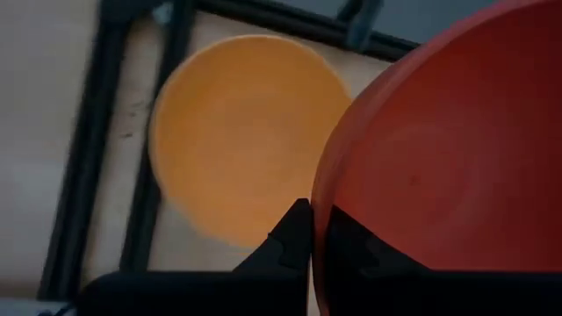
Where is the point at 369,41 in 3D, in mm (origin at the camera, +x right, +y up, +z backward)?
(90, 125, -297)

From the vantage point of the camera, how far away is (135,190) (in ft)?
0.870

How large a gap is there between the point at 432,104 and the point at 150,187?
0.244m

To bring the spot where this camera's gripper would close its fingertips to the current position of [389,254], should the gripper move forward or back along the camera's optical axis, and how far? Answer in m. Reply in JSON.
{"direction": "back", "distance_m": 0.047}

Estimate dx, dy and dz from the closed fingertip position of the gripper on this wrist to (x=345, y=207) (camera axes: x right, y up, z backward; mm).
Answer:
(15, 0, -4)

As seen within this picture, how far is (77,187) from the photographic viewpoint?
0.267 m

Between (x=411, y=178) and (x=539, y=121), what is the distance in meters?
0.059

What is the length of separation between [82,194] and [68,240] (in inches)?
1.75

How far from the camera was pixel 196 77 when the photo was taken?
0.820 ft

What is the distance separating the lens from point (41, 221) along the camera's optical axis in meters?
0.264

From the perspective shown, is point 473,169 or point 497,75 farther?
point 473,169

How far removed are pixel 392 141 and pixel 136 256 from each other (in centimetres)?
25.3

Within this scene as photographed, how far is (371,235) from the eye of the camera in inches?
2.84

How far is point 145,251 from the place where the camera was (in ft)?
0.864

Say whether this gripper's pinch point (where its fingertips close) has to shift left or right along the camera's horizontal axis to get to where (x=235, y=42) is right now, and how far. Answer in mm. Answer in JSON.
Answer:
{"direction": "left", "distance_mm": 50}

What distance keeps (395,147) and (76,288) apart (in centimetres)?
30.6

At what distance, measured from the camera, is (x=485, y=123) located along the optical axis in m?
0.122

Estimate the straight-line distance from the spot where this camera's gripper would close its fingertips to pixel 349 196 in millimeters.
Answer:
17

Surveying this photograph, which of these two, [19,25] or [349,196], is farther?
[19,25]

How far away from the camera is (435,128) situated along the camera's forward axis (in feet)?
0.394

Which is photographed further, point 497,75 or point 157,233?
point 157,233

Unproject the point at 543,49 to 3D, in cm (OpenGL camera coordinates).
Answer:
(9.5, 4.1, -10.3)

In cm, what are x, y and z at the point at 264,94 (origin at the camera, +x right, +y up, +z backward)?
(-1.8, 6.3, -27.2)

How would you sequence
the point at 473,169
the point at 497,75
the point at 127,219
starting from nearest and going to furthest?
the point at 497,75, the point at 473,169, the point at 127,219

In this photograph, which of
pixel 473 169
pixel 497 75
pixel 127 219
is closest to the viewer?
pixel 497 75

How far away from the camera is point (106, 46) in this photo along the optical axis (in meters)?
0.275

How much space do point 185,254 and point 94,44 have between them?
225 mm
